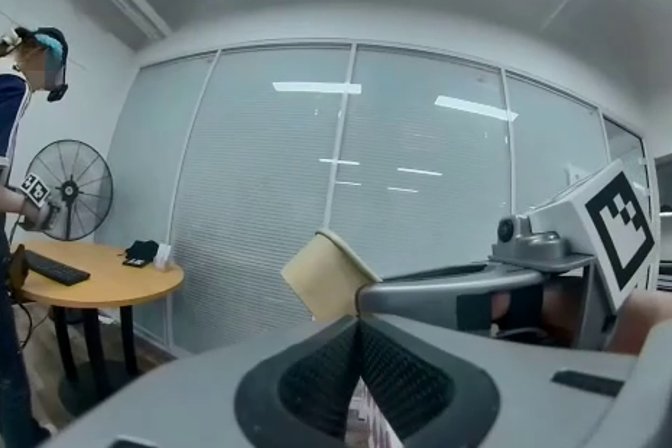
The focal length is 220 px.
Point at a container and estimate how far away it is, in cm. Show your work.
Pixel: (322, 273)
Endpoints: (304, 303), (355, 254)
Span in pixels = sqrt((355 - 304)^2 + (303 - 254)^2) = 71 px
Real span ≈ 4.5 cm
Depth = focal length * real span / span in pixels = 220 * 4.5 / 71 = 13.9 cm
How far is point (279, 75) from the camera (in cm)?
132.0
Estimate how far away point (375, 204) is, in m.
1.18
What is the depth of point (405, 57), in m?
1.30
